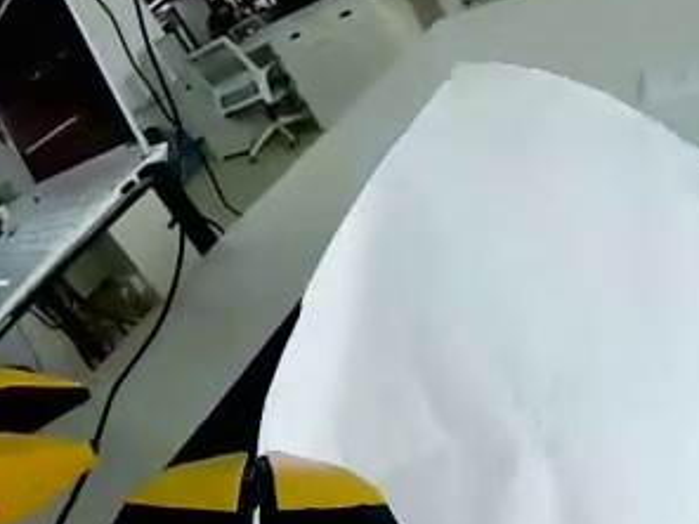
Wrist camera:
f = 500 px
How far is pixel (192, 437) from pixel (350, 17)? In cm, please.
The distance is about 250.3cm.
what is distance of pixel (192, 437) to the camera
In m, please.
0.306m, roughly.
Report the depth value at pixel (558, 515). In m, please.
Somewhere near 0.148m.
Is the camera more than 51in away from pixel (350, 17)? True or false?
True
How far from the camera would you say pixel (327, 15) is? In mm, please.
Close to 2603mm.
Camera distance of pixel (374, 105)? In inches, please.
Its depth is about 27.8in.
